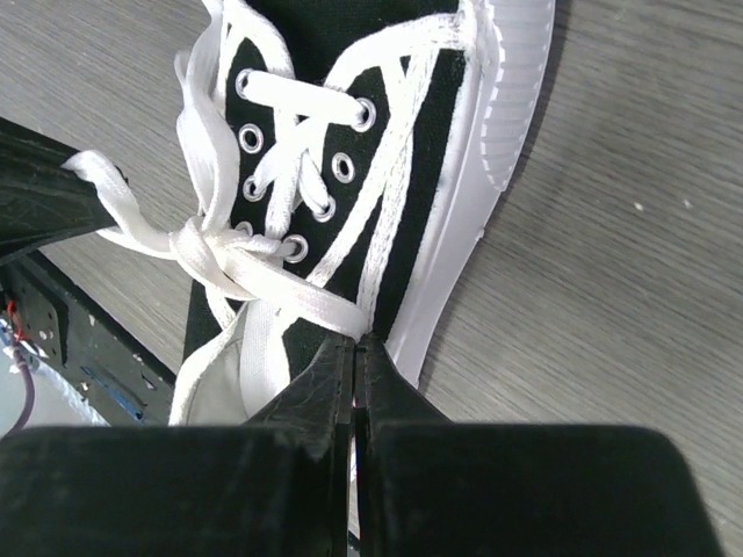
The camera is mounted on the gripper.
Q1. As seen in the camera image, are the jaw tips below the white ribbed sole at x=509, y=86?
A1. Yes.

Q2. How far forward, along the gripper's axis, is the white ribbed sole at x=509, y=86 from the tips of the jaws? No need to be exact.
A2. Around 4 centimetres.

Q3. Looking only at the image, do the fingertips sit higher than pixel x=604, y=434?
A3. Yes.

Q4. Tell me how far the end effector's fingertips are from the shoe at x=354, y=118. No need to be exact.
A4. Around 6 centimetres.

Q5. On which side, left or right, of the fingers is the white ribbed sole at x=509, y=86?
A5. Right.

